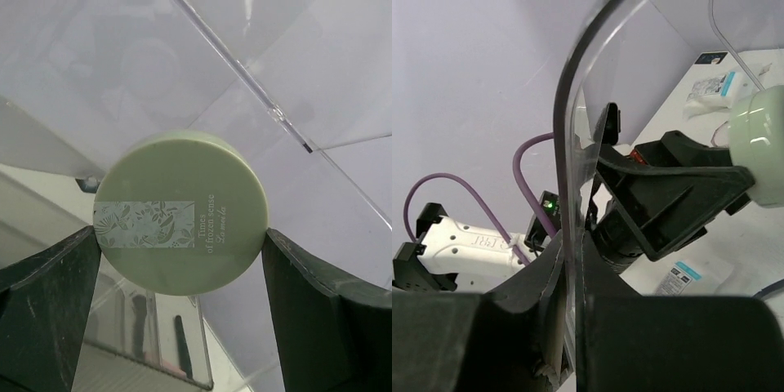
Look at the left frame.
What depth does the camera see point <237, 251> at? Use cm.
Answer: roughly 13.9 centimeters
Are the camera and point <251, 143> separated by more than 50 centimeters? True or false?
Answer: true
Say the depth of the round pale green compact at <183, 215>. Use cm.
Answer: roughly 13.3 centimeters
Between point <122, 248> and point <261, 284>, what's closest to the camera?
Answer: point <122, 248>
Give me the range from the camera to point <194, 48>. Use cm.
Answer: roughly 54.5 centimeters
